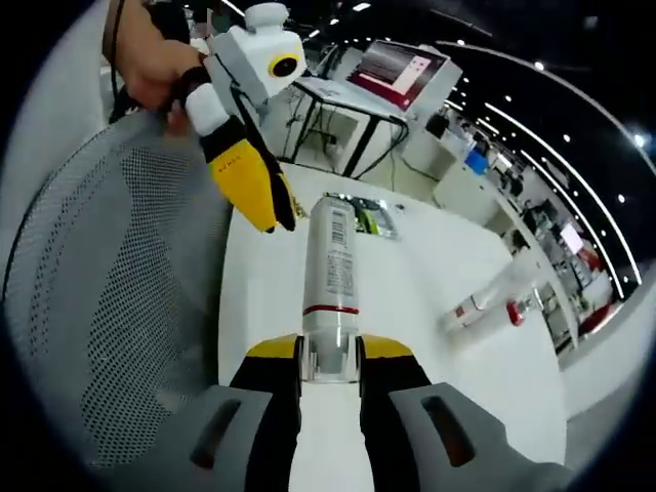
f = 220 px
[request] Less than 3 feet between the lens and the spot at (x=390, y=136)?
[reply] nope
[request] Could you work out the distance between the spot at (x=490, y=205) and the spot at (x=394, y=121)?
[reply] 8.3 feet
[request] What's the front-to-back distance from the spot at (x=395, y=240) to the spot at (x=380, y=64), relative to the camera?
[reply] 0.3 feet
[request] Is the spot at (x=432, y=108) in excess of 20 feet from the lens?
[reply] nope
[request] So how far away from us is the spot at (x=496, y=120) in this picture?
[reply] 11.4 feet
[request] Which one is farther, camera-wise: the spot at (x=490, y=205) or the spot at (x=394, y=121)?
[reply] the spot at (x=490, y=205)
